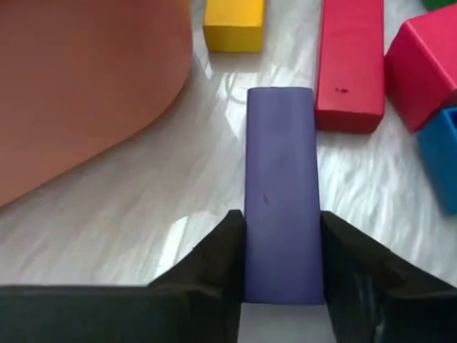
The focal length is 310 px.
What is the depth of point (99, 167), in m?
0.120
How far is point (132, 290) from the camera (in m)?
0.037
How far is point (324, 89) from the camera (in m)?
0.109
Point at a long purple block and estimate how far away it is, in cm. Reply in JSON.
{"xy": [283, 267], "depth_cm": 8.8}
